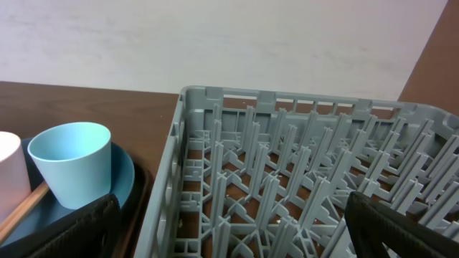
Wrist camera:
- Suppose someone pokes the light-blue cup so it slides left in the picture; does it go away from the centre or toward the centre of the frame?
(a) toward the centre (b) away from the centre
- b
- Is the horizontal gap from the light-blue cup to the right edge bigger than half the image width?
(a) no (b) yes
- b
- Laying a cloth over one half of the frame, right or left, which half leaves the part of the plate at (48, 211) covered?
(a) left (b) right
- a
